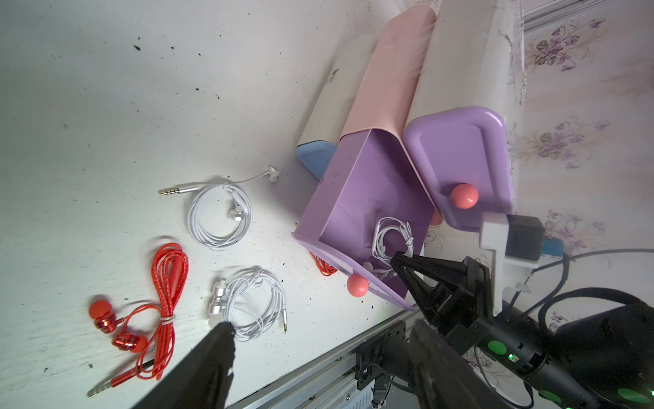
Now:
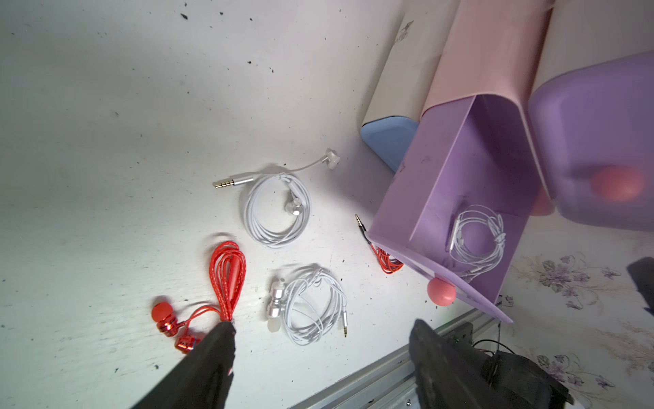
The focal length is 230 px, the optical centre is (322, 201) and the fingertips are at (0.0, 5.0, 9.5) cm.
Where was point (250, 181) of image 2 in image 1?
[195, 190]
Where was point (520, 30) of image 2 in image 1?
[400, 86]
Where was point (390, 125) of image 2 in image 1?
[318, 148]
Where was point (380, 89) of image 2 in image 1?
[312, 118]
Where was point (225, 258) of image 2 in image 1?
[168, 258]
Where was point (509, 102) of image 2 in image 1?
[395, 135]
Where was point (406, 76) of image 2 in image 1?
[330, 110]
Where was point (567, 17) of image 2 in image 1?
[427, 80]
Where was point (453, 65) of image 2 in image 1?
[360, 106]
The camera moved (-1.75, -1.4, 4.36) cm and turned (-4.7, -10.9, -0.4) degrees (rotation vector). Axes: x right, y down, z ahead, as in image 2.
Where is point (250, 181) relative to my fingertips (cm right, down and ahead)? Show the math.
In image 1: (195, 190)
Lens distortion: small
Without the rotation = (195, 190) rotated by (4.7, 10.9, 0.4) degrees = (247, 172)
Shift in y = 172 − 181 = -9 px, too small to triangulate
Depth by eye ≈ 19.5 cm
Right of the camera = (x − centre x) × depth ÷ focal length = (250 − 322) × 19.5 ÷ 230 = -6.1 cm
Down from the camera = (y − centre y) × depth ÷ focal length = (181 − 201) × 19.5 ÷ 230 = -1.7 cm
Offset = (right, down, depth) − fingertips = (-6.1, -1.7, 19.5) − (0.0, 5.0, 9.5) = (-6.1, -6.7, 10.0) cm
Between the fingers? no
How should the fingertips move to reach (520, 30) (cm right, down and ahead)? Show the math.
In image 1: (400, 86)
Lens distortion: small
Without the rotation = (400, 86) rotated by (4.7, 10.9, 0.4) degrees = (459, 50)
Shift in x = 459 − 520 = -61 px
Pixels from centre = 459 − 322 = 137 px
Depth = (focal length × move right − pixels from centre × move ahead) ÷ shift = (230 × (-1.75) − 137 × 4.36) ÷ (-61) = (-402.5 − 597.32) ÷ (-61) = -999.82 ÷ (-61) = 16.4 cm
Right of the camera ≈ 14.2 cm
Down from the camera ≈ -11.5 cm
Offset = (right, down, depth) − fingertips = (14.2, -11.5, 16.4) − (0.0, 5.0, 9.5) = (14.2, -16.5, 6.9) cm
Between the fingers? no
